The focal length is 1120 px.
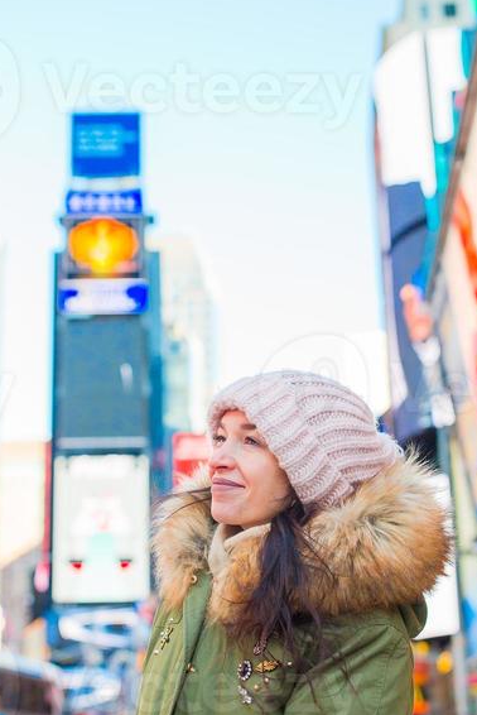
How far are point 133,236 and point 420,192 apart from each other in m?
23.9

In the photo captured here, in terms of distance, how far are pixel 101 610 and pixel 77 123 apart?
2439cm

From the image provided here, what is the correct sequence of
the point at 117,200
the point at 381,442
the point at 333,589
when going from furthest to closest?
the point at 117,200
the point at 381,442
the point at 333,589

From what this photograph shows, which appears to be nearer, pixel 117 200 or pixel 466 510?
pixel 466 510

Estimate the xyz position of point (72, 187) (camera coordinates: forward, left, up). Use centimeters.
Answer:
(4644, 684, 698)

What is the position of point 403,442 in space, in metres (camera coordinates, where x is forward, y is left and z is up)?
(2.79, -0.41, -0.21)

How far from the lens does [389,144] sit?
55.9 m

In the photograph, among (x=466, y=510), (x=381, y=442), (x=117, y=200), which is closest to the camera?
(x=381, y=442)

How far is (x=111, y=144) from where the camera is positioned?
46.7 metres

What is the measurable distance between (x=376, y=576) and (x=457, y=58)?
5404cm

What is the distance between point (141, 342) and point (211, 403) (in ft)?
239

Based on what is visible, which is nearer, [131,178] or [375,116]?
[131,178]

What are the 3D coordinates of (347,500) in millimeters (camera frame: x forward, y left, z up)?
(2152, -209, -275)

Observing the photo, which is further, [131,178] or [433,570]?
[131,178]

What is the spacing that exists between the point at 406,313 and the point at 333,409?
42190 millimetres

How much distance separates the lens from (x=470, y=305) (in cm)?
2747

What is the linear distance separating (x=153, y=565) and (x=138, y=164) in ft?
146

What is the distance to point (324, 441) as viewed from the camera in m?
2.21

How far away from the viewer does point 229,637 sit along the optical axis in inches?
78.3

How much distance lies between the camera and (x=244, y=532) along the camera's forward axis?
2116 mm

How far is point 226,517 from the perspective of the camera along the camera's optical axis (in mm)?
2215

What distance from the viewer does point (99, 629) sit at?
2373 inches

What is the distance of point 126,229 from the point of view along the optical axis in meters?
35.9
